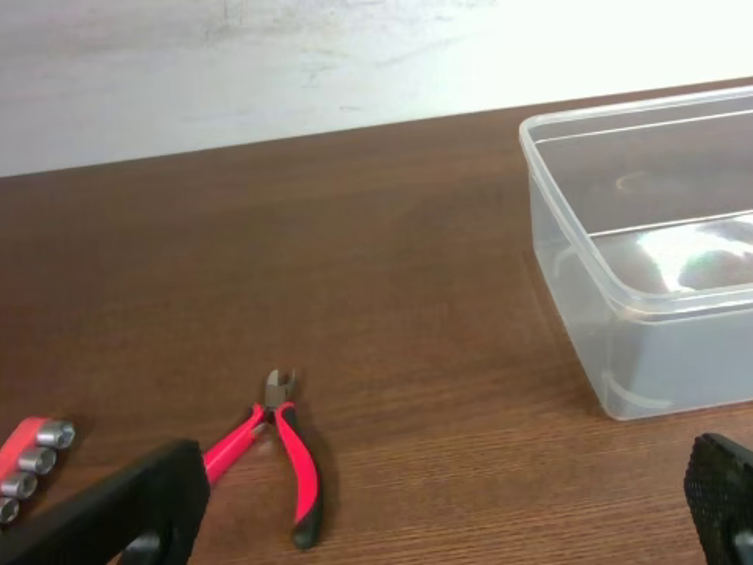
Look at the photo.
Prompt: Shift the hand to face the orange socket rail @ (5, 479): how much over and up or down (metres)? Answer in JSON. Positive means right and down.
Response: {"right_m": -0.223, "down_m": 0.128}

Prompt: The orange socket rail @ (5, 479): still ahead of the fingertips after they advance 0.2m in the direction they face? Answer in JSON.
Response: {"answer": false}

